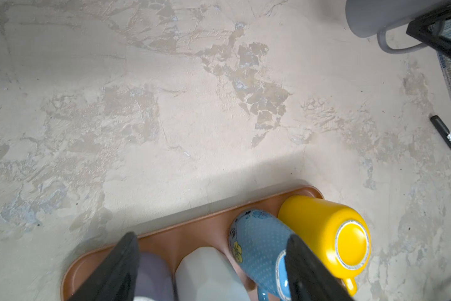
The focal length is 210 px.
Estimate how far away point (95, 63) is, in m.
0.30
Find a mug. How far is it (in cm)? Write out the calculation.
Position in the image: (259, 235)
Endpoints: (258, 299), (262, 210)
Apparent size = √((262 − 258)² + (299 − 210)²) = 89 px
Real size ≈ 11.8 cm
Distance = focal length × real size / apparent size = 210 × 11.8 / 89 = 27.8 cm
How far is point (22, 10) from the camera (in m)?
0.28
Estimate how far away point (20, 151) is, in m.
0.26
